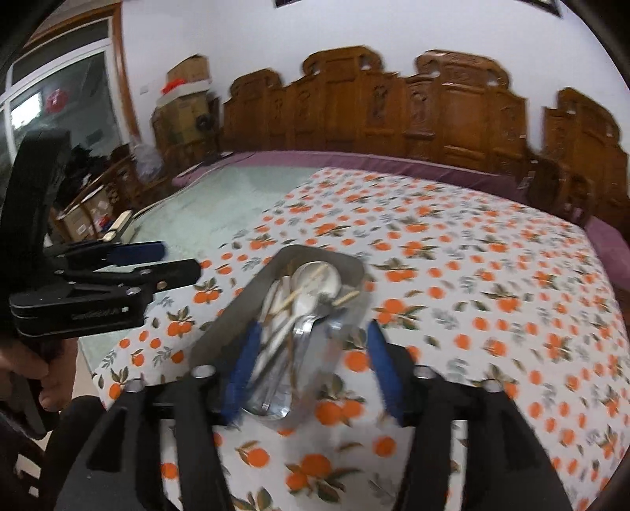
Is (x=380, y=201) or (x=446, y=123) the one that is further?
(x=446, y=123)

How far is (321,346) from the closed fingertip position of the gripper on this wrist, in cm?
14.1

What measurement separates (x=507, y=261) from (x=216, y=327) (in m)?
0.45

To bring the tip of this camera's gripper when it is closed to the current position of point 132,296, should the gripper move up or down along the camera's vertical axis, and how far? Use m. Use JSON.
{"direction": "up", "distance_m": 0.021}

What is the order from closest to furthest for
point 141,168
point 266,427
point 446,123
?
1. point 266,427
2. point 446,123
3. point 141,168

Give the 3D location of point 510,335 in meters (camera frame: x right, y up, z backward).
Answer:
(0.246, -0.088, -0.220)

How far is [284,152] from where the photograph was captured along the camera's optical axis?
1.45 m

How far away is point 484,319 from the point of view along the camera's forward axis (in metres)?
0.25

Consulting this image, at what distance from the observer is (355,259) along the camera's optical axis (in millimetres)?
287

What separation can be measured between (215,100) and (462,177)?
2.00m

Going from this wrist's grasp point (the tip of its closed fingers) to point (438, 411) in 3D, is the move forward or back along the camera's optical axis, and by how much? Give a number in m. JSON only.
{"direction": "back", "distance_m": 0.075}

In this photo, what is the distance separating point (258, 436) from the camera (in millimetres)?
185

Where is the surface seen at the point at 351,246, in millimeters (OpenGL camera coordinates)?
(63, 32, -395)

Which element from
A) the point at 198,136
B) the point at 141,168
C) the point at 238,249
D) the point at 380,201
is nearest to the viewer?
the point at 238,249

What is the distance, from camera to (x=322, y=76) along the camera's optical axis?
1134 millimetres

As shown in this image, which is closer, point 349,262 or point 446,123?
point 349,262

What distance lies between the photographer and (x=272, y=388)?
224 mm

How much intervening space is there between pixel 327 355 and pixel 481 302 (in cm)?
22.5

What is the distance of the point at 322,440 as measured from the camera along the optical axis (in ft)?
0.59

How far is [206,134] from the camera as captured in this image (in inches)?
62.03

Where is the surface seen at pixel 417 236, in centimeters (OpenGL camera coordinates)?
(18.3, 5.2, -39.7)

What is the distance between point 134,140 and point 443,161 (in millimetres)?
2325

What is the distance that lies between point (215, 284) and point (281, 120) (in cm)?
145.4

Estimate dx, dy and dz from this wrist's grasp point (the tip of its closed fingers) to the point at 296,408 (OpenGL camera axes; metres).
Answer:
(-0.015, -0.081, -0.045)

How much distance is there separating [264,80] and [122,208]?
4.131ft

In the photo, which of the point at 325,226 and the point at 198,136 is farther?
the point at 198,136

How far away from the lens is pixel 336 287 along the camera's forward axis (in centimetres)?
30.9
